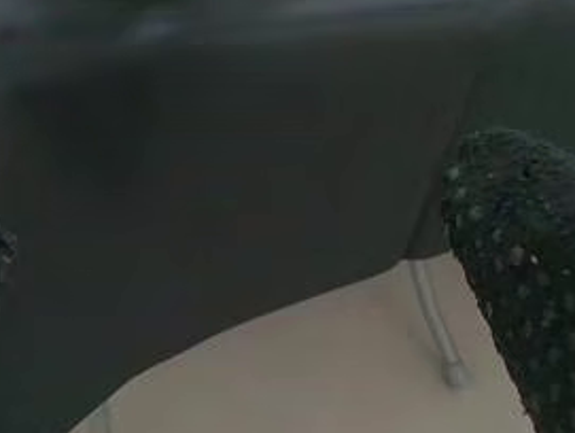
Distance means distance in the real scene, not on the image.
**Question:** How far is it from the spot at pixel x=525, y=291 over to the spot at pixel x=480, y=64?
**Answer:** 0.213 m

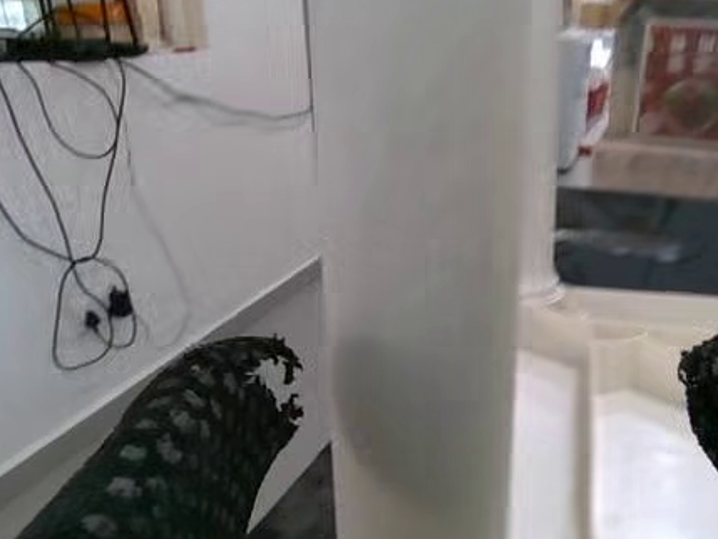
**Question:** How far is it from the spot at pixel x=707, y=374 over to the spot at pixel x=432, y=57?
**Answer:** 0.057 m

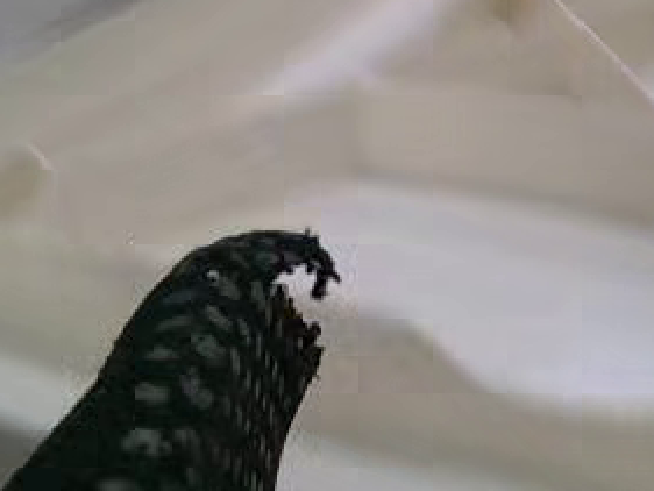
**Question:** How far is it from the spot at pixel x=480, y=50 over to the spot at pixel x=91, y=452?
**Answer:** 0.298 m

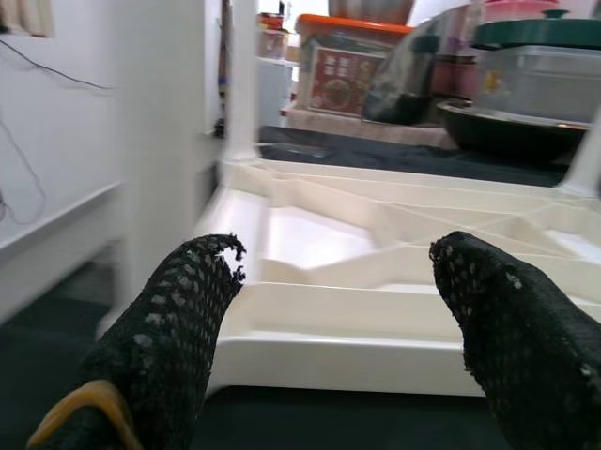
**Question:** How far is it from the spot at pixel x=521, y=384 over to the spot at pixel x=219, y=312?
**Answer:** 0.061 m

